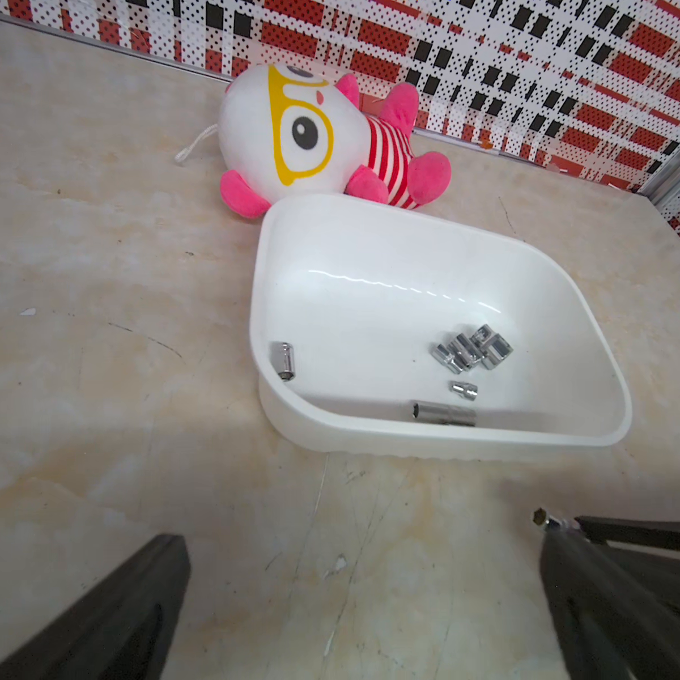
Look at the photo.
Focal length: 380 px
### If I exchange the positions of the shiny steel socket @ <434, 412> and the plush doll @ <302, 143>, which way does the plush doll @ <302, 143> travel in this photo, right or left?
right

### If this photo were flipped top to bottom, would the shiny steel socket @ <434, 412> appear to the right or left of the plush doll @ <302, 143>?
right

